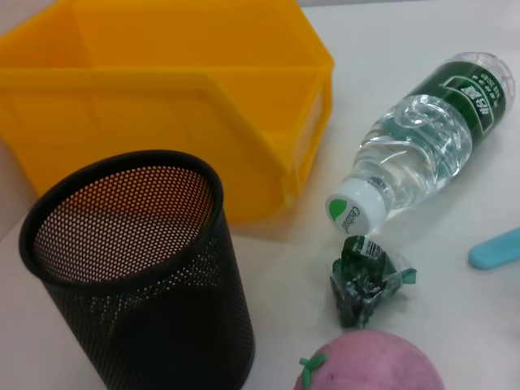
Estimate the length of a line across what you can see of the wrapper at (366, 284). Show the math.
Physical size ≈ 3.2 cm
Edges: (341, 254), (381, 301)
Size in the image = √((381 − 341)² + (301 − 254)²) = 62 px
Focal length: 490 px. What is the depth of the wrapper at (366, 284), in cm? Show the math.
Distance from the camera = focal length × physical size / size in the image = 490 × 3.2 / 62 = 25.3 cm
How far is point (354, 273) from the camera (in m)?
0.259
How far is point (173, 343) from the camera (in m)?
0.202
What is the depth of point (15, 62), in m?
0.349
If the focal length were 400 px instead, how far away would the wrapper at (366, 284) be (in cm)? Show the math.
Distance from the camera = focal length × physical size / size in the image = 400 × 3.2 / 62 = 20.6 cm
